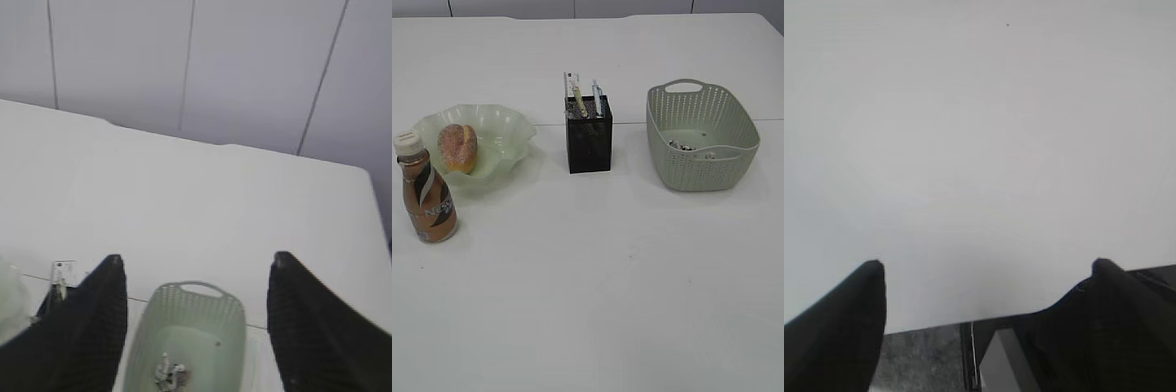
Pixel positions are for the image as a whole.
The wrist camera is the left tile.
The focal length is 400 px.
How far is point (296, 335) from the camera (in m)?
0.094
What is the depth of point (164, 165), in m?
1.100
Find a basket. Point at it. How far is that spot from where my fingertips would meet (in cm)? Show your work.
Where the fingertips would meet: pixel (196, 264), depth: about 12.1 cm
Basket: pixel (186, 338), depth: about 67.7 cm
Forward = object depth - fingertip depth = 67.7 - 12.1 = 55.6 cm
Right of the fingertips: about -2.1 cm
Down from the fingertips: about 24.1 cm
Straight-line distance = sqrt(forward^2 + right^2 + down^2) = sqrt(55.6^2 + (-2.1)^2 + 24.1^2) = 60.6 cm
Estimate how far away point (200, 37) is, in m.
1.105
